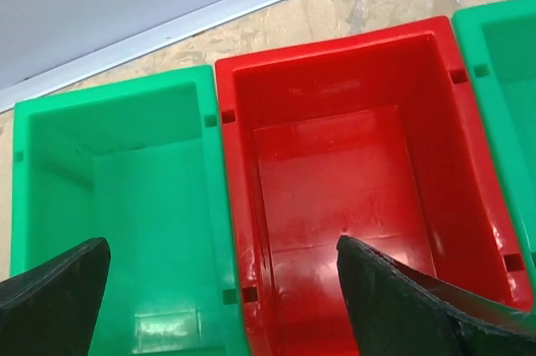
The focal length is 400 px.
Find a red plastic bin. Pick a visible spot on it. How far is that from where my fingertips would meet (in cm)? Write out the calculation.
Where the fingertips would meet: pixel (220, 246), depth ≈ 14.9 cm
Red plastic bin: pixel (355, 138), depth ≈ 27.0 cm
Ahead = object depth − fingertip depth = 27.0 − 14.9 = 12.1 cm
Right of the fingertips ≈ 9.0 cm
Down from the fingertips ≈ -5.8 cm
Distance = √(ahead² + right² + down²) = √(12.1² + 9.0² + (-5.8)²) = 16.2 cm
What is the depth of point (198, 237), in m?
0.275
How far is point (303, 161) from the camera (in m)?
0.273
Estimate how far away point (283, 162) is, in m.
0.275
